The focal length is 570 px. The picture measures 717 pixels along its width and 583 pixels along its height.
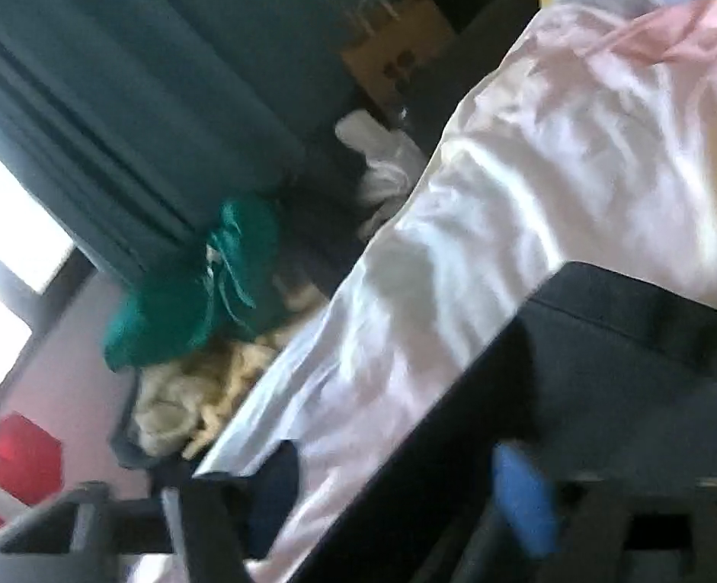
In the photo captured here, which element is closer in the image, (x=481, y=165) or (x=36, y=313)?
(x=481, y=165)

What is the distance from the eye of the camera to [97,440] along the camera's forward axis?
1390 millimetres

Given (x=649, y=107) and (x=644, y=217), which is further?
(x=649, y=107)

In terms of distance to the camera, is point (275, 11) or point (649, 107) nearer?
point (649, 107)

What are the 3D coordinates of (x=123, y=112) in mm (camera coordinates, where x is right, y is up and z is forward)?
(-614, 468, 1331)

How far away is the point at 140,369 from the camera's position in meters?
1.314

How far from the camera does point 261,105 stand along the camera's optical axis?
4.699 feet

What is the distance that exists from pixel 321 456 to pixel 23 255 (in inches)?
60.43

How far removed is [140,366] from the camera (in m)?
1.305

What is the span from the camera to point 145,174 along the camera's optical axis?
4.490ft

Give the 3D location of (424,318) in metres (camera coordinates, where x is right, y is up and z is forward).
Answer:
(0.043, -0.017, 0.370)

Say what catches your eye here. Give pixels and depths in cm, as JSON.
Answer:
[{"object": "bed", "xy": [657, 151], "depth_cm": 30.8}]

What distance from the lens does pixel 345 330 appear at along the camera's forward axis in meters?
0.424

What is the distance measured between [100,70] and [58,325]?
2.284 feet

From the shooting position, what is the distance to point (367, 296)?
0.424m

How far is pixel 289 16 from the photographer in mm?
1436

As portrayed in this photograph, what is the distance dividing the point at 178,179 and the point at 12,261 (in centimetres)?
62.3

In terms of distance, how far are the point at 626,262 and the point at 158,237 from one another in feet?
4.320
